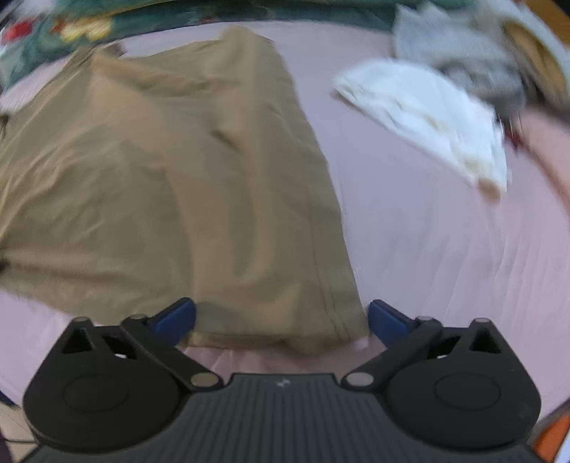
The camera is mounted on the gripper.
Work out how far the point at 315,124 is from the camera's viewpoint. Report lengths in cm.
22.2 cm
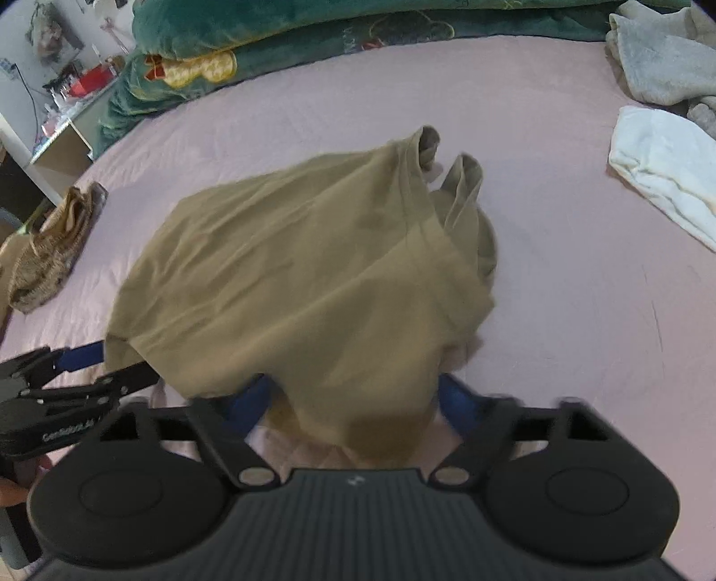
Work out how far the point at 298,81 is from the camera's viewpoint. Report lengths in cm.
49.2 cm
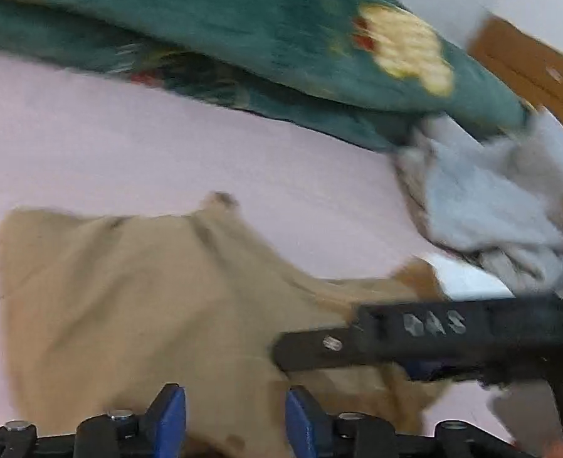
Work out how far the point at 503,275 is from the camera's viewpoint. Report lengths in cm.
64.3 cm
